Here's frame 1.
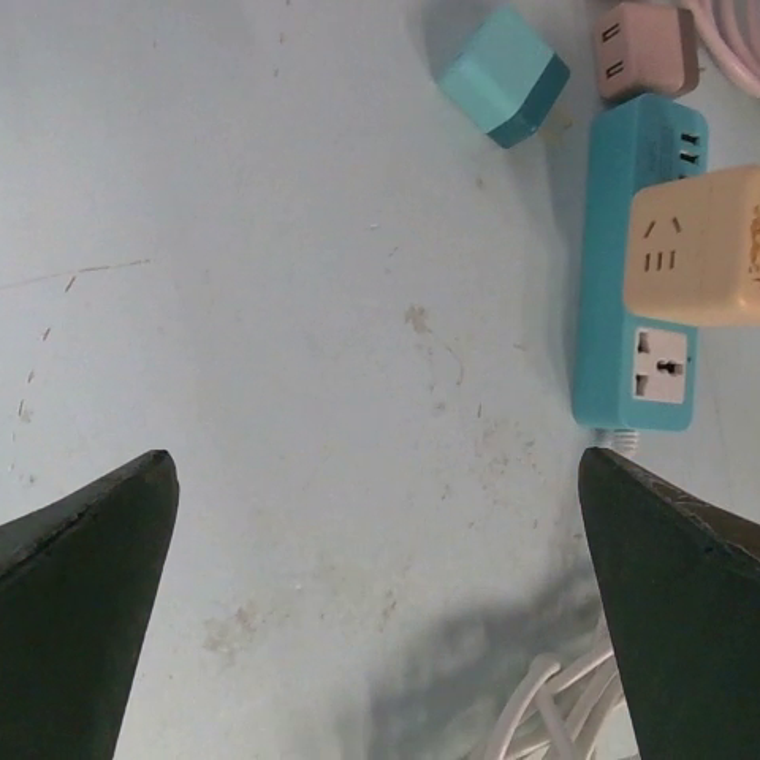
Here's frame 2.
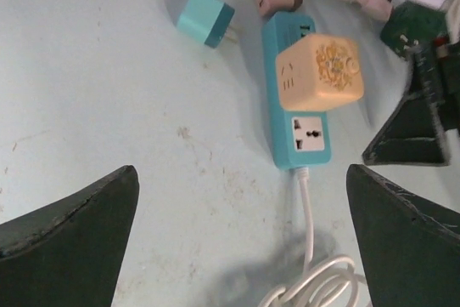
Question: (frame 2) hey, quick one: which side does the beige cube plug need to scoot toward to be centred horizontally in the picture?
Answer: Left.

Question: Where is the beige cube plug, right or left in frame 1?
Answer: Right.

